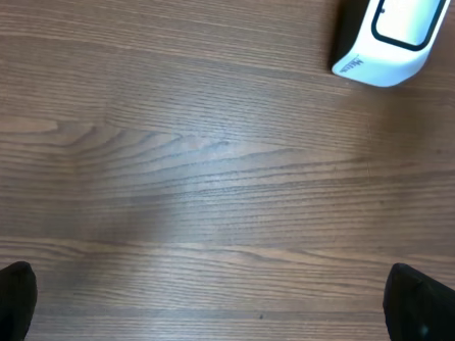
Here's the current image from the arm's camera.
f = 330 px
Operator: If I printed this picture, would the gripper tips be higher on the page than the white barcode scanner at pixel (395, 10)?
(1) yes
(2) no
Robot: 2
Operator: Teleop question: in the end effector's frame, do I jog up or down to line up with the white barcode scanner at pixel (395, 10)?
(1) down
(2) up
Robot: 2
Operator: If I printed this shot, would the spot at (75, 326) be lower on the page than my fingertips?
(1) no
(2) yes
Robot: 2
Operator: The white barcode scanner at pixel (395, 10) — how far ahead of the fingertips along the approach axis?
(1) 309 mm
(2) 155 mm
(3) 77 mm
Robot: 1
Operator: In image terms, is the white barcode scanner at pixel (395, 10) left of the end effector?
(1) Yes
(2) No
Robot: 2
